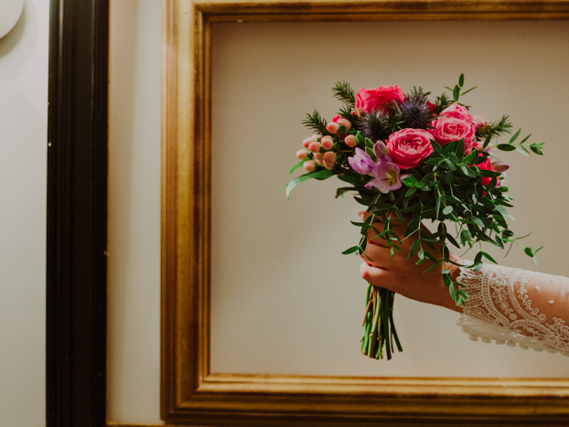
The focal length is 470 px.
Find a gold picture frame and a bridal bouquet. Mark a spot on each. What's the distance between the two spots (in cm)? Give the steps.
Gold picture frame: at (399, 396), depth ~ 66.0 cm
Bridal bouquet: at (415, 182), depth ~ 45.9 cm
Difference in the image plane ~ 29.1 cm
Depth difference = 66.0 - 45.9 = 20.1 cm
Straight-line distance = sqrt(difference in the image plane**2 + depth difference**2) = sqrt(29.1**2 + 20.1**2) = 35.4 cm
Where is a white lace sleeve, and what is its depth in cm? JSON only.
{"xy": [538, 313], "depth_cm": 49.0}
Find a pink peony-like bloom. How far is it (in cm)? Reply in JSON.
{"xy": [410, 147], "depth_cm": 46.1}
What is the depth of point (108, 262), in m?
0.68
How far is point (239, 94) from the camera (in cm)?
69.6
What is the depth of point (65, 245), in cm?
67.1
